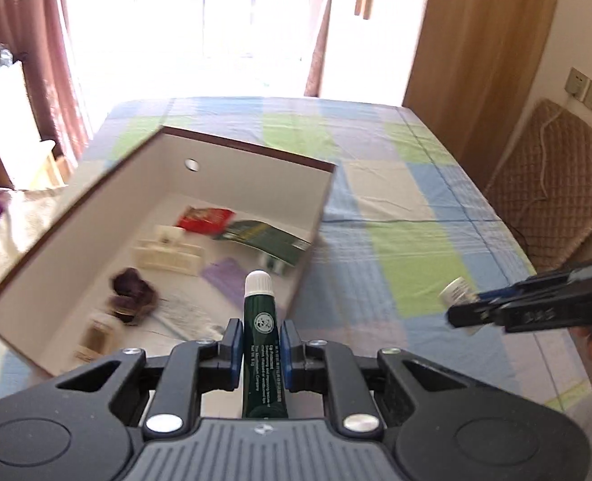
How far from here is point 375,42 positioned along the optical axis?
3.182ft

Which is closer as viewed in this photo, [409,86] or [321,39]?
[409,86]

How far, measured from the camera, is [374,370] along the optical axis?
9.1 cm

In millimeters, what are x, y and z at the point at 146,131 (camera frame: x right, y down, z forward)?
(-310, -232, 628)

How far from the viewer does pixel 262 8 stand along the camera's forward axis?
1.579 meters

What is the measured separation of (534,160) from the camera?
858mm

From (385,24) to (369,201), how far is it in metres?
0.724

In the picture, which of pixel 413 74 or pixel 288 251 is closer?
pixel 288 251

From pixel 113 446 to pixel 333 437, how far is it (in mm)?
42

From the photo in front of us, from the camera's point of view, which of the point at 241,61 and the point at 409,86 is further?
the point at 241,61

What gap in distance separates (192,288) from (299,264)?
140 mm

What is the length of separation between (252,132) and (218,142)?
26.1 centimetres

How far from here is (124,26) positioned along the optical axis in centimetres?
142.8

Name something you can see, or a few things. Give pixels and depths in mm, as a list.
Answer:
- white cap [259,284]: 160 mm
- red packet [205,220]: 430 mm

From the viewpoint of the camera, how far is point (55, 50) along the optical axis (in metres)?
1.076

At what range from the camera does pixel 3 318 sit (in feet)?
0.713

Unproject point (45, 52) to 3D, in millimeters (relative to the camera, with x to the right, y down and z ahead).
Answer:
(-1135, -893, 1045)

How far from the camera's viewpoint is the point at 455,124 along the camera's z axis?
96.0 centimetres
